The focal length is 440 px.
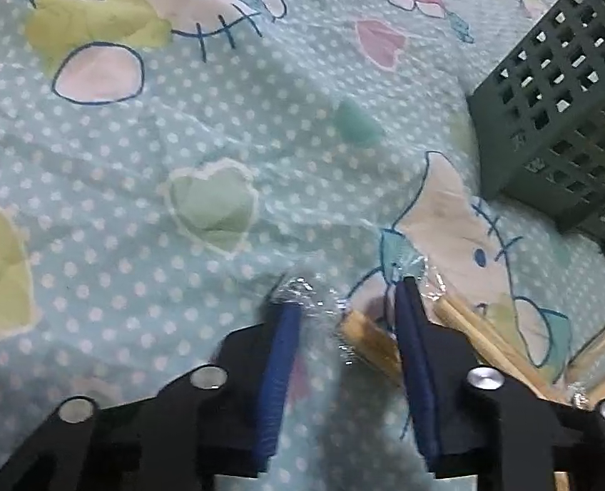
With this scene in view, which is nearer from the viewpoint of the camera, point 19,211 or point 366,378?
point 19,211

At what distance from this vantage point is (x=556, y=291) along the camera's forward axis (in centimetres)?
17.0

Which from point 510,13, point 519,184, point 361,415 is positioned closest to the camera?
point 361,415

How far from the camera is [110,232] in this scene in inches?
4.15

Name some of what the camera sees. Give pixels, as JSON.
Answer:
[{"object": "clear-wrapped wooden chopsticks", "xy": [364, 344]}]

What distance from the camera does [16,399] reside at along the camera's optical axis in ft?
0.262

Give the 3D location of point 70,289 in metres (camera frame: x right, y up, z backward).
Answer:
(-0.056, -0.012, -0.096)

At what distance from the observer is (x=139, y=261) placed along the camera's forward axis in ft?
0.348

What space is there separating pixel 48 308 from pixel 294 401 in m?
0.065

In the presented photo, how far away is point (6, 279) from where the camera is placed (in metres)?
0.089

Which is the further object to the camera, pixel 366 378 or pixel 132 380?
pixel 366 378

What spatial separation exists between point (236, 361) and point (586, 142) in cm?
15.1

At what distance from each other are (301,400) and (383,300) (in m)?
0.041

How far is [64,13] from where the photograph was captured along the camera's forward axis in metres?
0.122

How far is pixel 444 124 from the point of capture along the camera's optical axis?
183mm

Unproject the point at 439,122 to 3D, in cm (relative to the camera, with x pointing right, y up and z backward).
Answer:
(6.0, 5.4, -18.2)

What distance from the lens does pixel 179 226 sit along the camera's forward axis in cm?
11.5
